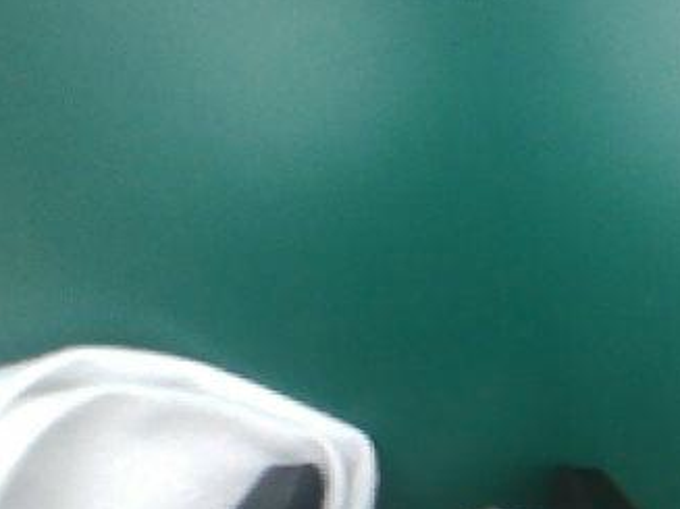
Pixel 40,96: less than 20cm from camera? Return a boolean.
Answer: true
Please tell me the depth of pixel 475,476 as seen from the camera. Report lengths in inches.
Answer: 4.7in
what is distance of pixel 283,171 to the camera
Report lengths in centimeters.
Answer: 10.9cm
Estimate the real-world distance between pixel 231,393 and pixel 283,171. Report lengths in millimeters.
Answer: 26mm
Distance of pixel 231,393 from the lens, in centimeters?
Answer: 11.7cm
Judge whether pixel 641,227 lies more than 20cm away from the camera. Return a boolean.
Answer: false
